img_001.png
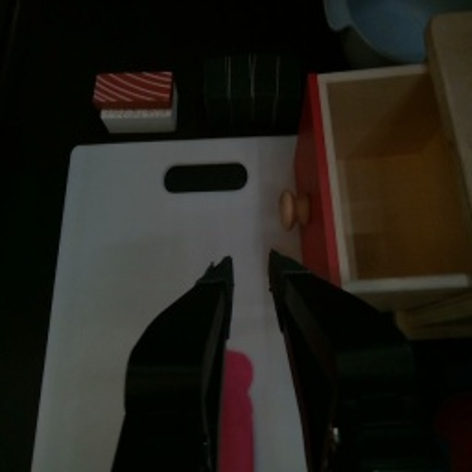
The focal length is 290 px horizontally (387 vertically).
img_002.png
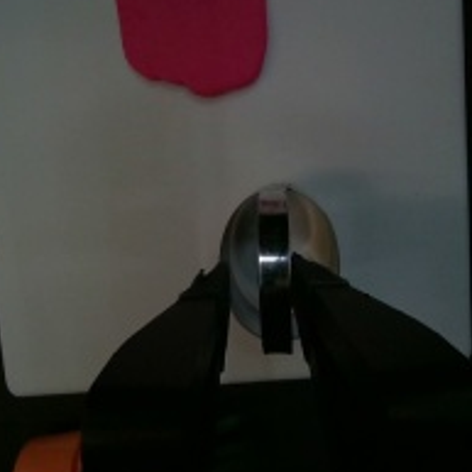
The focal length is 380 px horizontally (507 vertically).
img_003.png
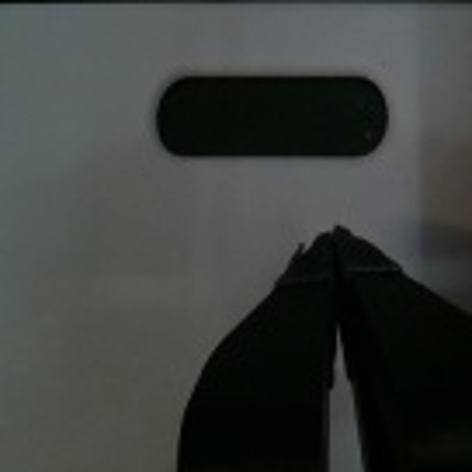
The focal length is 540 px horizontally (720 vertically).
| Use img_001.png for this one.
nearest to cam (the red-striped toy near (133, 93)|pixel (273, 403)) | Pixel (273, 403). |
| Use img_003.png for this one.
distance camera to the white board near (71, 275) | 178 millimetres. |
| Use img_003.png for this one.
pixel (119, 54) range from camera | 182 millimetres. |
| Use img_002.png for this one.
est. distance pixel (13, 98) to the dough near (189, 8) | 105 millimetres. |
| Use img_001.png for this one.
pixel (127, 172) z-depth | 263 millimetres. |
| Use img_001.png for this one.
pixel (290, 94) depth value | 243 millimetres. |
